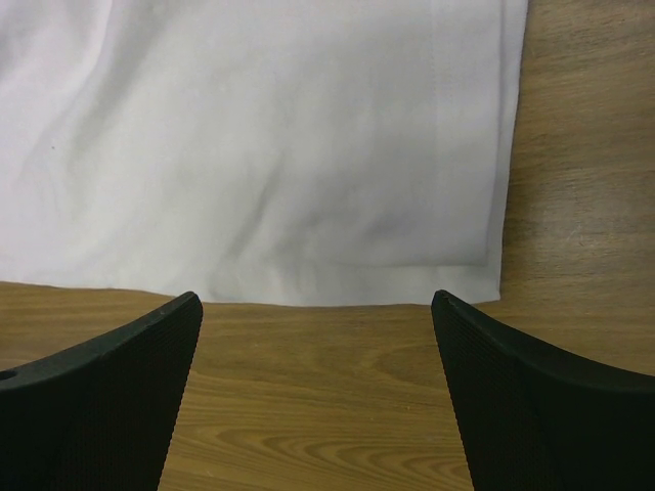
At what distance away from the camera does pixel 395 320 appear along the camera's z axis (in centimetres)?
18.9

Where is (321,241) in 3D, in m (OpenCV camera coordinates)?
(-0.004, -0.003, 0.184)

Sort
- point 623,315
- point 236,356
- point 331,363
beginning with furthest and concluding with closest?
1. point 236,356
2. point 331,363
3. point 623,315

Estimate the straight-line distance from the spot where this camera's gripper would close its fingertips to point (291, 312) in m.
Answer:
0.06

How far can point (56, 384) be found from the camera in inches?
2.85

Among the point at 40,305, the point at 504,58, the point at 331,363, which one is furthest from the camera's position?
the point at 40,305

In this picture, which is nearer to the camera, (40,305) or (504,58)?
(504,58)

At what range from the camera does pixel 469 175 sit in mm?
152

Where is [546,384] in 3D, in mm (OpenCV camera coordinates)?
(38, 24, 71)

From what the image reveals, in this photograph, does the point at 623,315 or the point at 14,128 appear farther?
the point at 14,128

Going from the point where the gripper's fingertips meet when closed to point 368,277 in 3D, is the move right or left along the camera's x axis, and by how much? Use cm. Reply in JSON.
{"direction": "right", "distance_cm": 2.4}

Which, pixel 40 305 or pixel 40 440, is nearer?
pixel 40 440

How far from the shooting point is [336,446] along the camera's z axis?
9.30 inches

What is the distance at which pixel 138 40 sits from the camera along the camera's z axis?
17.5 cm

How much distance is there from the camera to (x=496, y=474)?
0.305 feet

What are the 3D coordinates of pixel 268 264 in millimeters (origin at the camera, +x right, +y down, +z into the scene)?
(-30, 8, 198)

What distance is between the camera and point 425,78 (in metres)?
0.14

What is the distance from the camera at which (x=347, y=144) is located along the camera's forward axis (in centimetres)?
16.3

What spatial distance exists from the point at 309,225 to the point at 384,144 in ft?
0.16

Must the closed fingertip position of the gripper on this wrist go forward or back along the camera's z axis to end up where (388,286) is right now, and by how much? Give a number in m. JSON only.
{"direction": "forward", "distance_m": 0.033}

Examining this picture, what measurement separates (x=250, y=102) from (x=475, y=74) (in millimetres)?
90

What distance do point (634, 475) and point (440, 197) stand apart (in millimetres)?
116

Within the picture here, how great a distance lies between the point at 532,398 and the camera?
76 millimetres

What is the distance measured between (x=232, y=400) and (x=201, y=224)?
11.8 centimetres

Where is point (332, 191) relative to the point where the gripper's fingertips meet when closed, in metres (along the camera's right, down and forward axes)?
(0.007, -0.044, 0.024)

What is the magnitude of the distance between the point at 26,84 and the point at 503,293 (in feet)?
0.83
